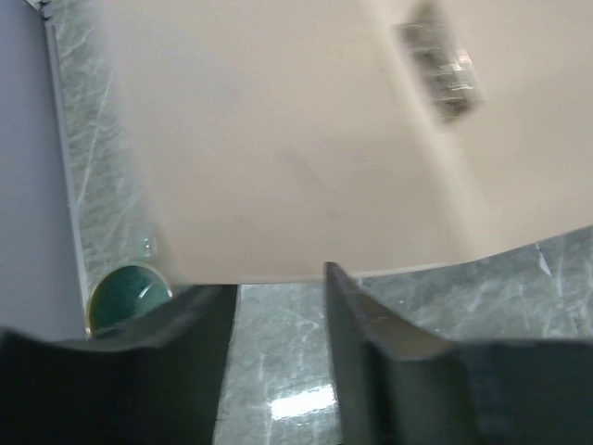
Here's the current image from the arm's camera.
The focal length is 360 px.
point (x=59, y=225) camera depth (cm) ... 47
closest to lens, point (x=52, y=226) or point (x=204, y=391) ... point (x=204, y=391)
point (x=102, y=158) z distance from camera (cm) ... 47
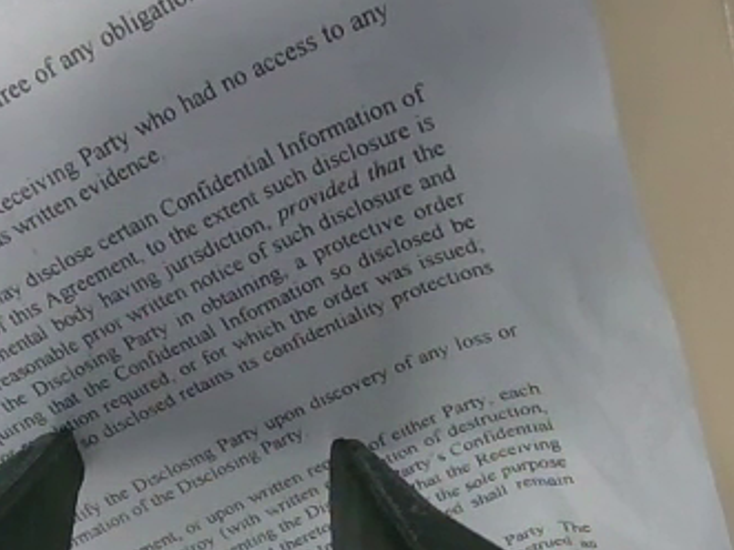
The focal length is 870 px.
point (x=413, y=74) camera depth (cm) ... 13
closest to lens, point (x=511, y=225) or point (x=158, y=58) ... point (x=158, y=58)
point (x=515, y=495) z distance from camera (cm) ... 17
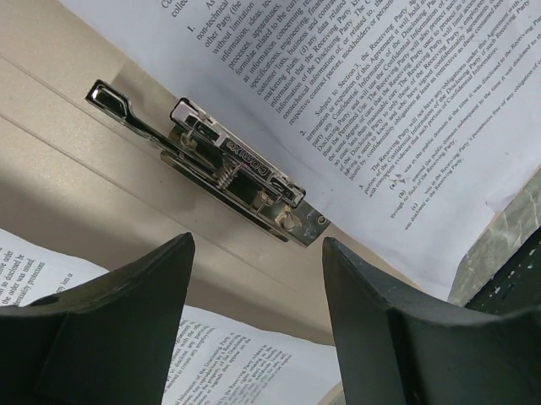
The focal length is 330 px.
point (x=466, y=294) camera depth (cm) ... 25
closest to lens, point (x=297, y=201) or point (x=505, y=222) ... point (x=297, y=201)
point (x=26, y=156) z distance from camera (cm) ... 14
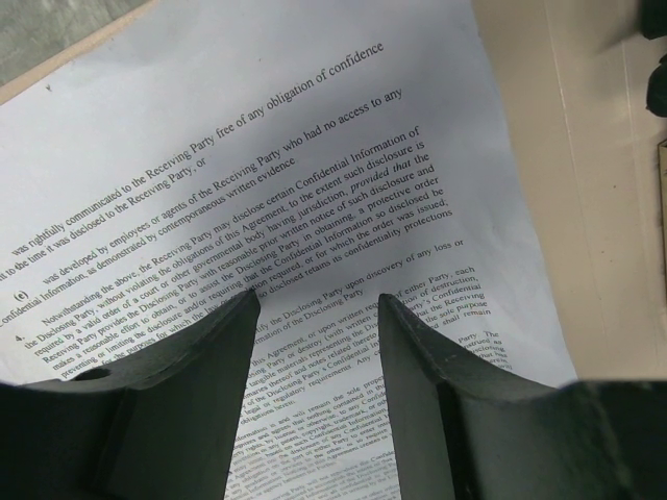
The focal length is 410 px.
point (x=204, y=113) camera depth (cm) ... 12
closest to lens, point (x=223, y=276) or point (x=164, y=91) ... point (x=164, y=91)
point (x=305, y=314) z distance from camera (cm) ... 16
